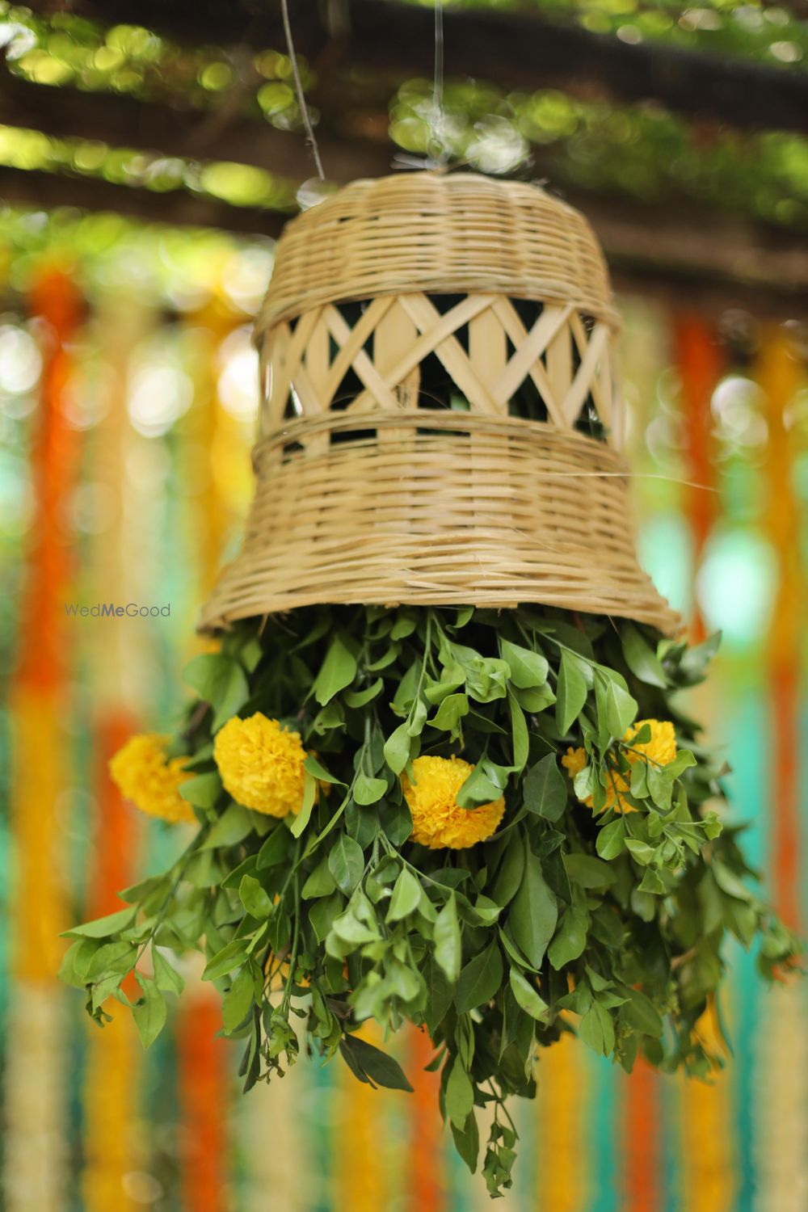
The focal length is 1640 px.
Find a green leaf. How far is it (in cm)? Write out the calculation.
Location: (533, 913)
Endpoints: (531, 851), (534, 967)
Apparent size = √((534 − 531)² + (967 − 851)²) = 116 px
Actual size ≈ 6.5 cm
Distance from the camera = focal length × actual size ÷ apparent size = 1640 × 6.5 ÷ 116 = 91.9 cm
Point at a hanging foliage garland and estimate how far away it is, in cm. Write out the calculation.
Location: (448, 697)
Endpoints: (427, 174), (492, 1192)
Apparent size = √((492 − 427)² + (1192 − 174)²) = 1020 px
Actual size ≈ 60.3 cm
Distance from the camera = focal length × actual size ÷ apparent size = 1640 × 60.3 ÷ 1020 = 97.0 cm
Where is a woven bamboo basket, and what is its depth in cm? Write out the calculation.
Location: (437, 409)
Endpoints: (437, 601), (441, 176)
Apparent size = √((441 − 437)² + (601 − 176)²) = 425 px
Actual size ≈ 25.8 cm
Distance from the camera = focal length × actual size ÷ apparent size = 1640 × 25.8 ÷ 425 = 99.6 cm
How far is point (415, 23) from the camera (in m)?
1.379
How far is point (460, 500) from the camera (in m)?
0.965
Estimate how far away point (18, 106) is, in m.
1.419
